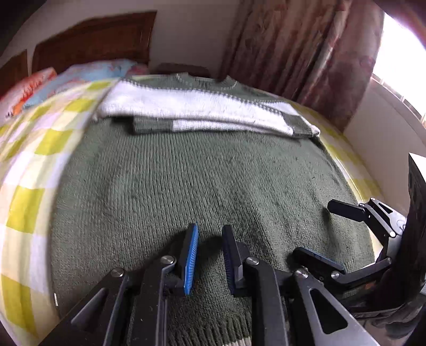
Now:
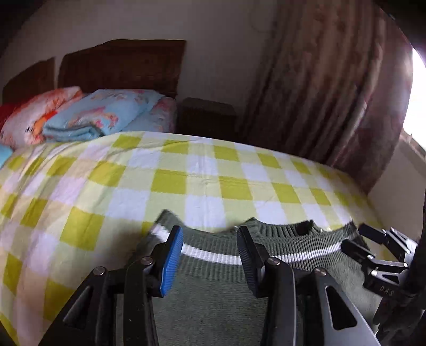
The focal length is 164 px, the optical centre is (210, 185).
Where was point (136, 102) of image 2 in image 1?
[110, 69]
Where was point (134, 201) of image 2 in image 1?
hidden
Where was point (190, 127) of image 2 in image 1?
hidden
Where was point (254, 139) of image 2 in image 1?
hidden
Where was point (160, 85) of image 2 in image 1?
[133, 54]
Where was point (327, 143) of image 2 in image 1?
[296, 84]
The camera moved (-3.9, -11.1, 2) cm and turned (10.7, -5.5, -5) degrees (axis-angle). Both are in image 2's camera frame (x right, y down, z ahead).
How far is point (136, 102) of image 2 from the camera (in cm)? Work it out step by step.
Same point in image 1: (110, 69)
Lens distortion: too large to triangulate
Depth ≈ 82.3 cm
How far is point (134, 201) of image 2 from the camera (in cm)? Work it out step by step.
Same point in image 1: hidden, so can't triangulate
Depth ≈ 21.6 cm
